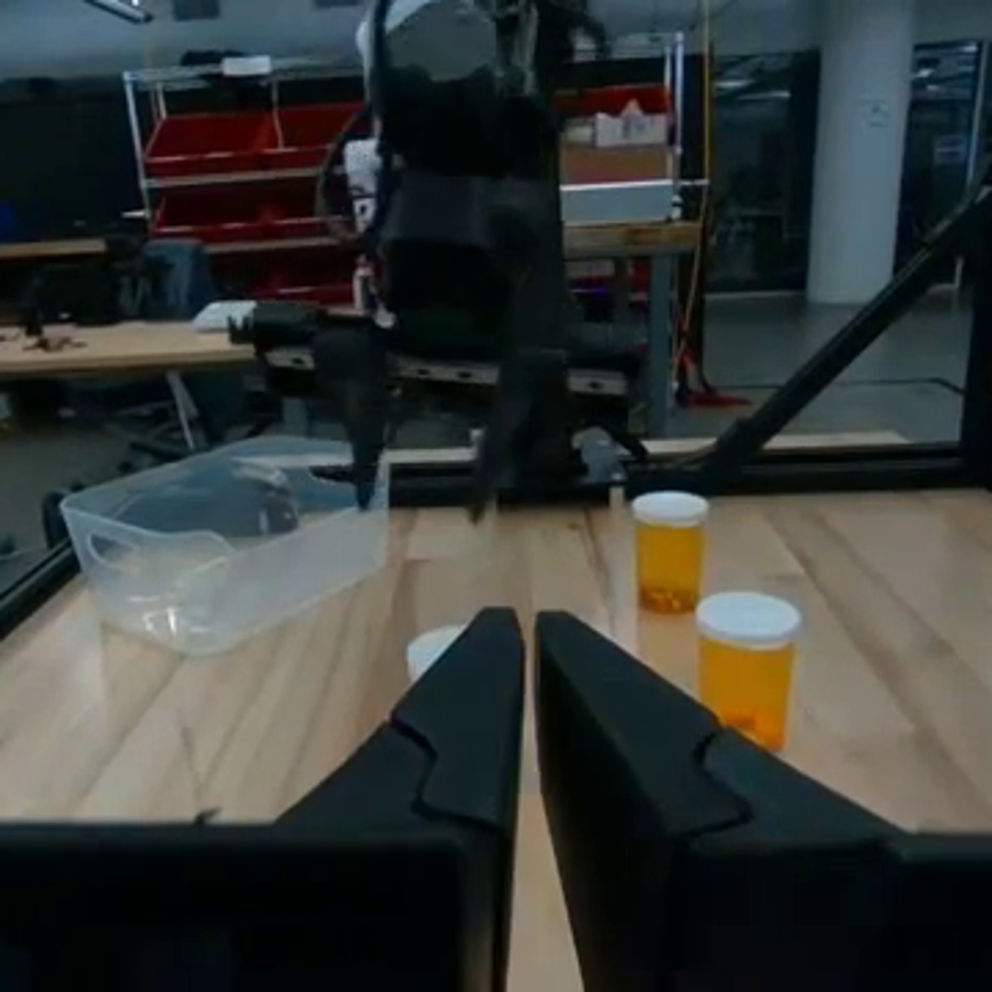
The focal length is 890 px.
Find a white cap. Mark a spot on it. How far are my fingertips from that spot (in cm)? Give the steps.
Where the fingertips would meet: at (541, 660), depth ≈ 11.0 cm
White cap: at (742, 618), depth ≈ 40.5 cm
Forward = object depth - fingertip depth = 40.5 - 11.0 = 29.5 cm
Right of the fingertips ≈ 11.9 cm
Down from the fingertips ≈ 3.3 cm
Distance = √(forward² + right² + down²) = √(29.5² + 11.9² + 3.3²) = 32.0 cm
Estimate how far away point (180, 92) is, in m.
4.699
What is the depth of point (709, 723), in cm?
7.5
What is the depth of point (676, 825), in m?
0.060
